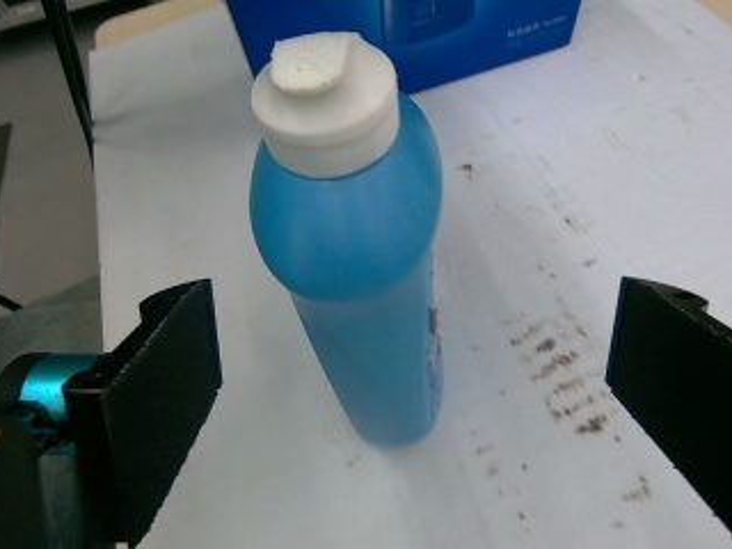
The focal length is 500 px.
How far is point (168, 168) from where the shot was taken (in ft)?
1.223

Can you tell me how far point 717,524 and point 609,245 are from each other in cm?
14.8

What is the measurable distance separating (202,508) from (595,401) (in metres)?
0.202

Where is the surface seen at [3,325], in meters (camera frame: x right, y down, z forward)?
(-0.310, 0.044, 0.419)

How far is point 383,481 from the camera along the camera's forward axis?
0.241 m

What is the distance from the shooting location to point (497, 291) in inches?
11.27

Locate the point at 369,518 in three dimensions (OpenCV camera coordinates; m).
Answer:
(0.002, 0.114, 0.233)

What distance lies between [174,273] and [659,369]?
293mm

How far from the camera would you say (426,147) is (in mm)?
125

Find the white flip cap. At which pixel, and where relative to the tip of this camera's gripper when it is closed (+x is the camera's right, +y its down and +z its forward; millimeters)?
[325,94], offset (-16, -42, -13)

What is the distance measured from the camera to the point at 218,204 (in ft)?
1.140

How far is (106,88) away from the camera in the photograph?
0.438m

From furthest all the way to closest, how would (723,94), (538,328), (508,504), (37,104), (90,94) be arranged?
(37,104)
(90,94)
(723,94)
(538,328)
(508,504)

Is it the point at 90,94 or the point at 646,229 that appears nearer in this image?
the point at 646,229

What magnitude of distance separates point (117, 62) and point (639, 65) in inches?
17.54

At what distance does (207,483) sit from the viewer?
0.820ft

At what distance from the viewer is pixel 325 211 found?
11.3cm

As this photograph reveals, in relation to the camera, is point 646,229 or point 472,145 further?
point 472,145
